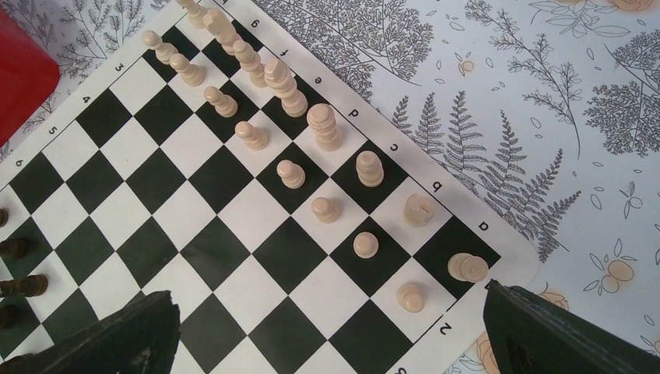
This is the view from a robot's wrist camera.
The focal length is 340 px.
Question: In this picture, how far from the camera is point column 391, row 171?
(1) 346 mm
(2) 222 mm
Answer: 2

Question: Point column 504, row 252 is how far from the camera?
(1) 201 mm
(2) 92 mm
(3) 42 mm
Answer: 1

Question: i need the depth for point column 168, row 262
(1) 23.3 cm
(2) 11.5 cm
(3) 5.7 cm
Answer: 1

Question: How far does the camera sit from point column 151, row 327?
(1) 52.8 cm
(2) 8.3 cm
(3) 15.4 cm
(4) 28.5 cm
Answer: 2

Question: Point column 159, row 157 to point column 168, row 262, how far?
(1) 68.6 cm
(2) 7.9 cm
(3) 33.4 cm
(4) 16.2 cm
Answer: 2

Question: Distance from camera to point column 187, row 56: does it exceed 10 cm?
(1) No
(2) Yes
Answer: 2

